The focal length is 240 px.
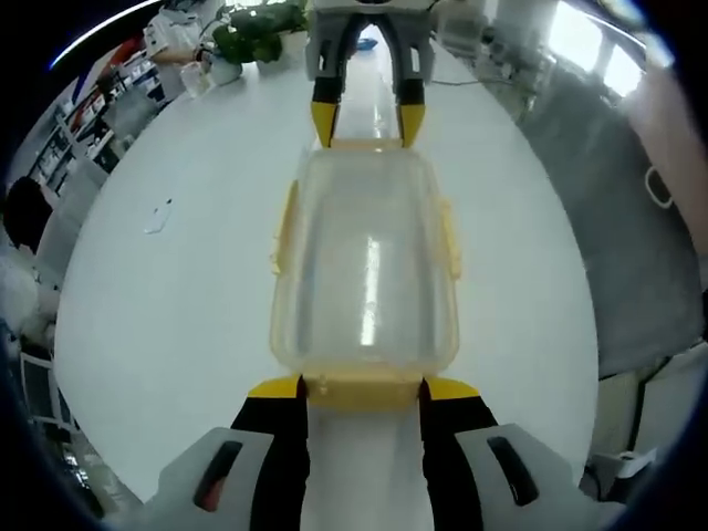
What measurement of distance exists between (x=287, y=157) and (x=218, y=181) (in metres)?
0.11

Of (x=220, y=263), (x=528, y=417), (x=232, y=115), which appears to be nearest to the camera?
(x=528, y=417)

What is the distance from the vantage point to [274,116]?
1.101 feet

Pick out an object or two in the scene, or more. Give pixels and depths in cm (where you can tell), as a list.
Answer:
- clear plastic food container (365, 271)
- round white table (177, 299): 20.2 cm

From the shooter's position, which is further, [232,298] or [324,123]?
[232,298]

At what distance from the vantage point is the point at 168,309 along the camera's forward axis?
0.648 feet

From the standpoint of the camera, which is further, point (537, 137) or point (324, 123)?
point (537, 137)

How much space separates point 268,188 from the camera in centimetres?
25.5

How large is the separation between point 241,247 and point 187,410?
0.612 ft

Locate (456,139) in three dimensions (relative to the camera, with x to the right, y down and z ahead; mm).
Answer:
(136, -179, 281)

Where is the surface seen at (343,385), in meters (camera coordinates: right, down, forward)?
(-0.008, 0.058, 0.103)

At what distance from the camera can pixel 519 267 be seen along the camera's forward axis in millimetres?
198

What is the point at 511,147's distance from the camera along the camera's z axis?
0.909 ft

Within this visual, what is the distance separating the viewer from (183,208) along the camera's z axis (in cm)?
25.9

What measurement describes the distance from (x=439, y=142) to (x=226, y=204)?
29.2 cm

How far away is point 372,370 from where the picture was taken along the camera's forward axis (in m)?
0.10

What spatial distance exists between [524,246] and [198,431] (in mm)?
388

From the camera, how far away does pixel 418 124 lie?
0.546ft
